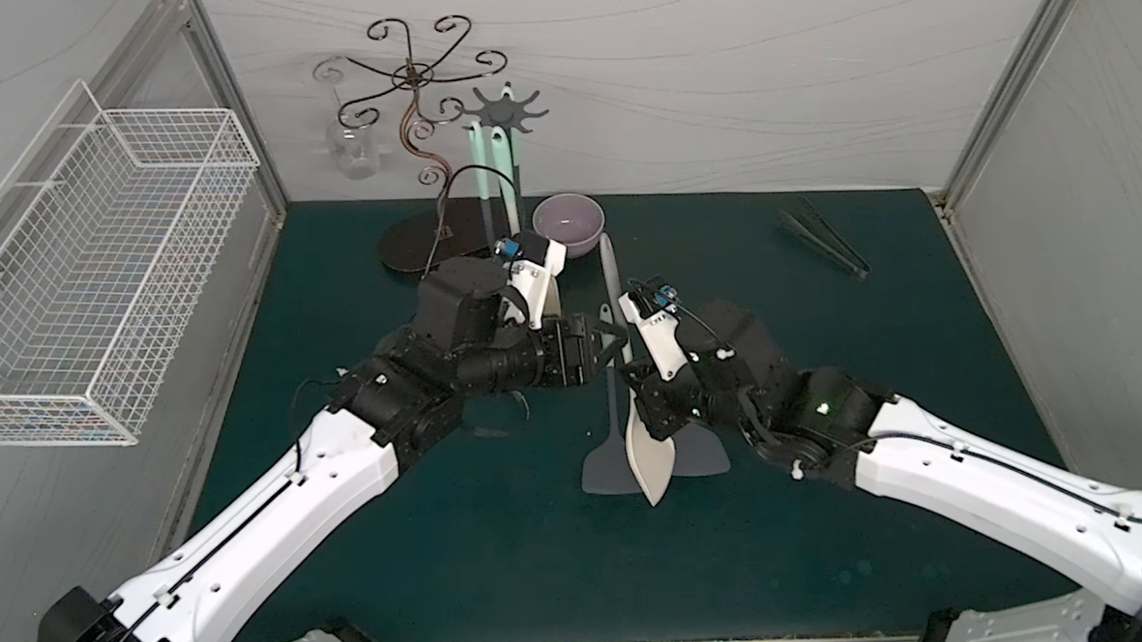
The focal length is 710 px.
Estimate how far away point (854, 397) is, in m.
0.544
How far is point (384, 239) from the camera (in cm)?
114.8
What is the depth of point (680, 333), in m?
0.587
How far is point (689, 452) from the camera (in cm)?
91.3
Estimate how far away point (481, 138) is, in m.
0.754
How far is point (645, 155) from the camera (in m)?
1.219
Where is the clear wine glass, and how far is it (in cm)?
(348, 145), 100.7 cm
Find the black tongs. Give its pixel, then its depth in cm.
(844, 255), 115.9 cm
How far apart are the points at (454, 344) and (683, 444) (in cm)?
46.7
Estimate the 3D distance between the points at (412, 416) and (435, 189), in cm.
63.2
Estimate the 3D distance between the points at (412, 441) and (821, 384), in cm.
32.3
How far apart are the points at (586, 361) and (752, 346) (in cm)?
16.8
